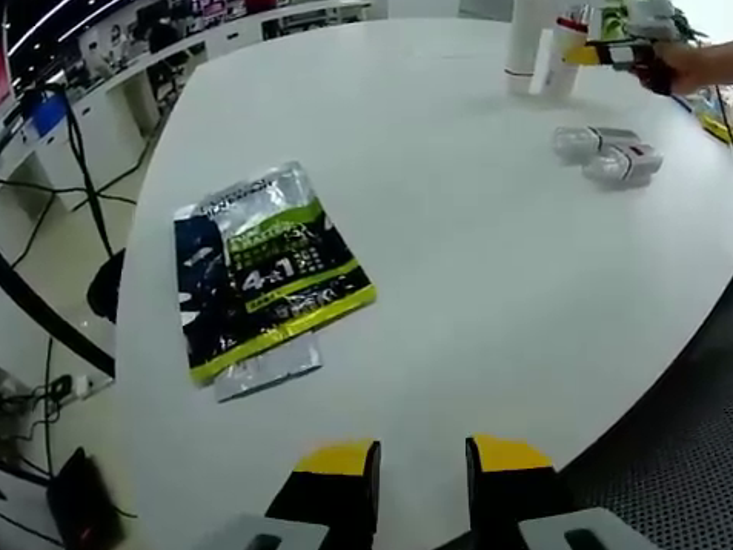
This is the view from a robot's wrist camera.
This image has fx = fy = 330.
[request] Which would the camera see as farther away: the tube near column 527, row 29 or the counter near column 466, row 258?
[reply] tube
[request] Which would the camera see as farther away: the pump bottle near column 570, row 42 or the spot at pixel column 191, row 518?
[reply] pump bottle near column 570, row 42
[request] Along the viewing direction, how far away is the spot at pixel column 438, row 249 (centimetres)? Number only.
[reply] 19.9
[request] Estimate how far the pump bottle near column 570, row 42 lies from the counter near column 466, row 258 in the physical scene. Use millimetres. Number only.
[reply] 368
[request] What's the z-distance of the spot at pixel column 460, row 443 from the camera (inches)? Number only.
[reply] 5.1
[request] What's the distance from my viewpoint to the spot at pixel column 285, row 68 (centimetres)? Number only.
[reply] 50.4
